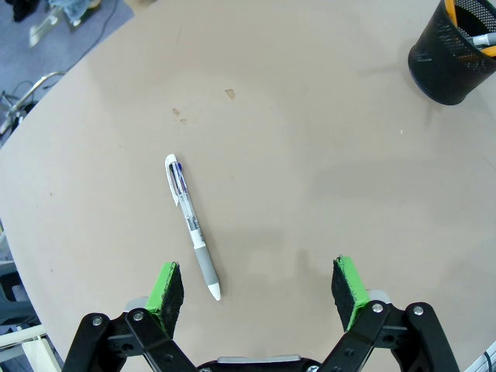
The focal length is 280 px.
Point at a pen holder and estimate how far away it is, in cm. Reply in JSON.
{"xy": [451, 53], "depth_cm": 16.4}
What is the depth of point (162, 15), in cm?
28.8
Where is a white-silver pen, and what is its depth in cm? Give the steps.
Pixel: (192, 225)
Endpoints: (168, 155), (215, 299)
Apparent size = √((215 − 168)² + (299 − 155)²) = 151 px
True size ≈ 14.0 cm
Depth = focal length × true size / apparent size = 280 × 14.0 / 151 = 26.0 cm
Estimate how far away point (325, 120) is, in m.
0.247
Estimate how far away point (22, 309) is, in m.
0.883
